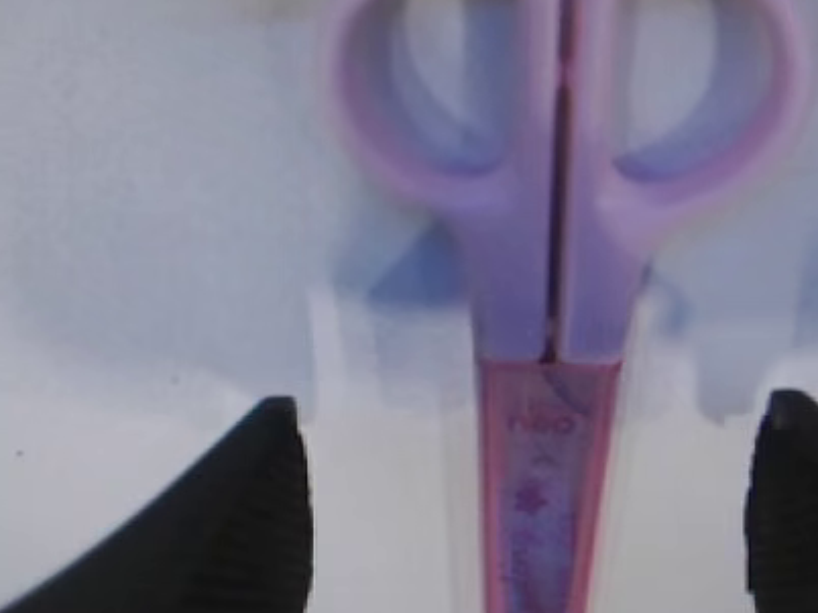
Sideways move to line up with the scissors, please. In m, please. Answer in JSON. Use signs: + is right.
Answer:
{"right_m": 0.004}
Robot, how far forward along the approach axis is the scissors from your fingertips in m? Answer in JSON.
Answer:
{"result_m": 0.007}
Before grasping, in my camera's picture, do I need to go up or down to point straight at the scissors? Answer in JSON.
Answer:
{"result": "up"}
